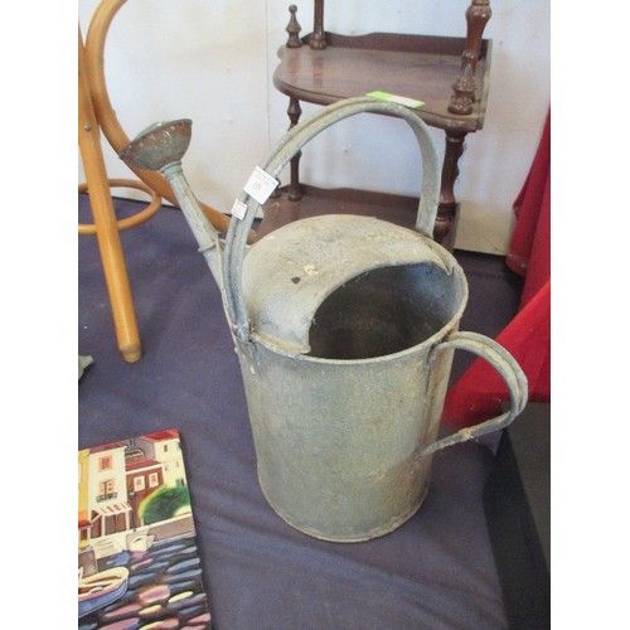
Input: What distance is the bentwood chair leg at (106, 221) from the camera at?
[A] 61.8 centimeters
[B] 13.5 centimeters
[C] 132.2 centimeters
[D] 28.9 centimeters
Output: C
Input: Quick one: depth of the surface at (372, 299)?
[A] 1077.9 centimeters
[B] 111.9 centimeters
[C] 238.1 centimeters
[D] 506.6 centimeters
Output: B
Input: Give the depth of the paper price tag at (396, 98) relative to the camera.
[A] 61.3 centimeters
[B] 395.7 centimeters
[C] 212.5 centimeters
[D] 114.1 centimeters
Output: D
Input: Can you tell how far the surface at (253, 481) is from the camera?
[A] 510.4 centimeters
[B] 115.6 centimeters
[C] 55.0 centimeters
[D] 242.9 centimeters
Output: B
Input: What's the camera depth reading for the surface at (377, 344)?
[A] 114.0 centimeters
[B] 245.3 centimeters
[C] 77.7 centimeters
[D] 167.2 centimeters
Output: A
Input: How far do you reckon the bentwood chair leg at (106, 221) is from the surface at (253, 481)?
[A] 25.0 centimeters
[B] 153.5 centimeters
[C] 45.8 centimeters
[D] 83.8 centimeters
Output: C
